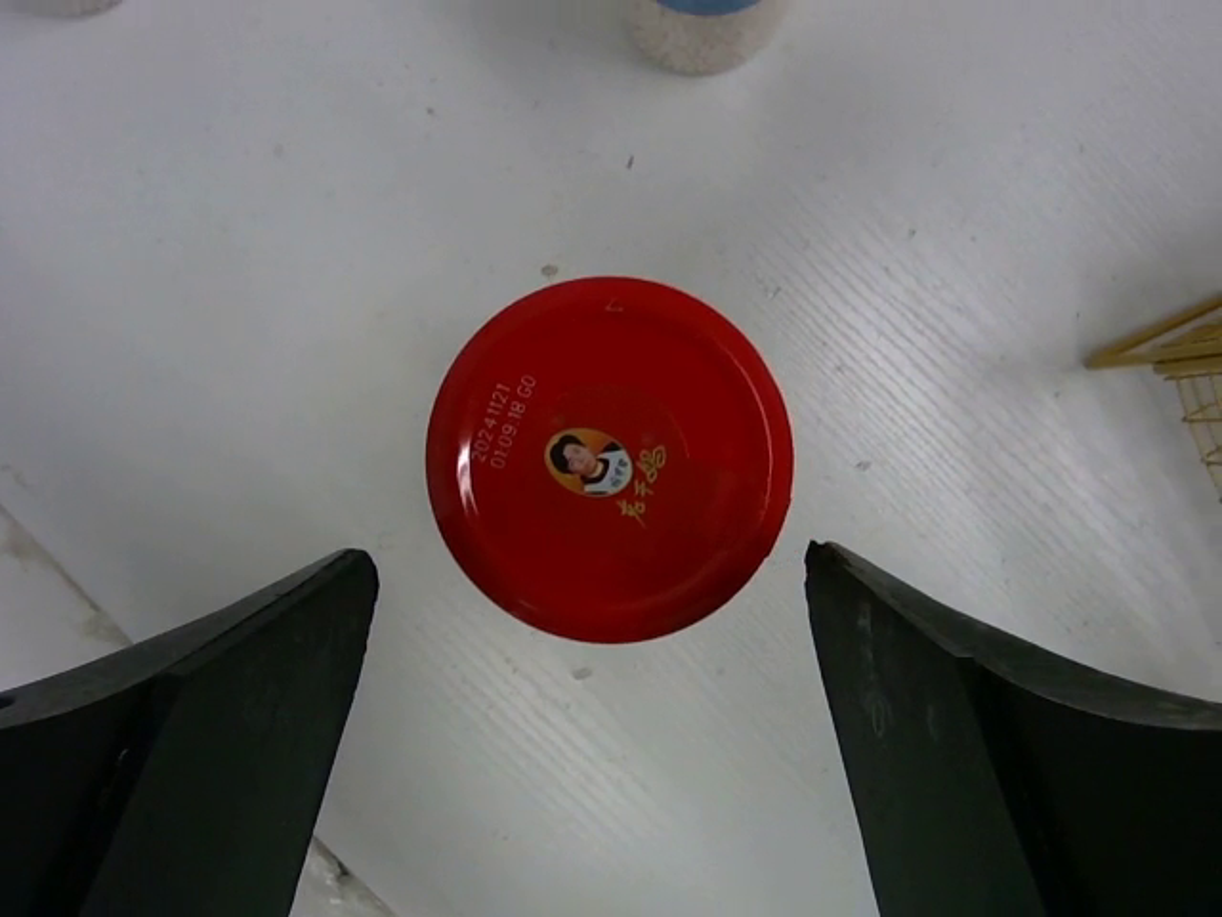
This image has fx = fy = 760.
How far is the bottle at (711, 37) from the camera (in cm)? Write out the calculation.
True span ≈ 4.6 cm
Edges: (634, 37), (772, 37)
Apparent span = 772 - 634 = 138 px
Distance from the camera = focal length * true span / apparent span = 760 * 4.6 / 138 = 25.3 cm
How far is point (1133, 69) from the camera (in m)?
0.251
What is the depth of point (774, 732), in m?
0.268
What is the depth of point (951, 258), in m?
0.257
